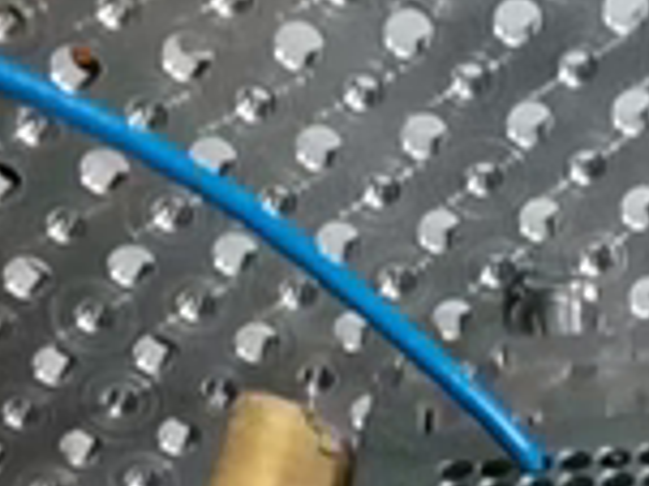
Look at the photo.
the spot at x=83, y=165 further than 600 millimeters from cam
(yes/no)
no
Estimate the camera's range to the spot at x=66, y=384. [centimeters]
27.4 centimeters
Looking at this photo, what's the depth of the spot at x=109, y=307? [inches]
10.5 inches
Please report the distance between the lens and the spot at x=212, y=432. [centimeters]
27.6 centimeters
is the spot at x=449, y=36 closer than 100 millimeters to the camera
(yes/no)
no
